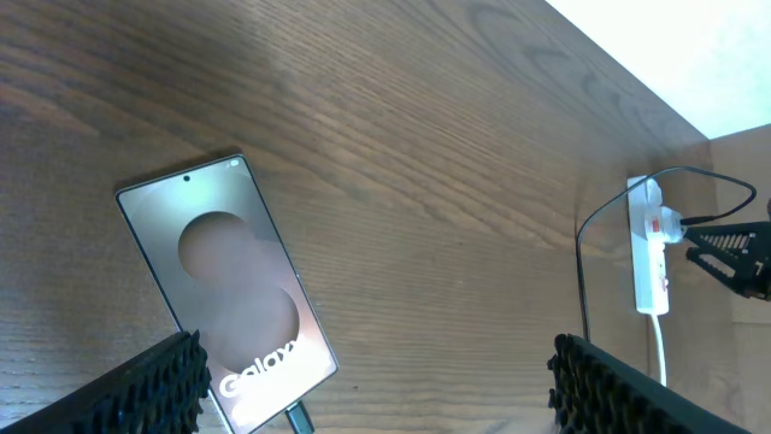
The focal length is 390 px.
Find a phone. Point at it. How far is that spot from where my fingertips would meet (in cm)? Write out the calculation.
Where the fingertips would meet: at (384, 356), depth ≈ 9.5 cm
Phone: at (196, 215), depth ≈ 23.7 cm
Forward = object depth - fingertip depth = 23.7 - 9.5 = 14.2 cm
Right of the fingertips ≈ -11.5 cm
Down from the fingertips ≈ -3.5 cm
Straight-line distance = √(forward² + right² + down²) = √(14.2² + (-11.5)² + (-3.5)²) = 18.6 cm
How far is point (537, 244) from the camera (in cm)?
45.2
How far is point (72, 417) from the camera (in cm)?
5.5
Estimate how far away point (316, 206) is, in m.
0.294
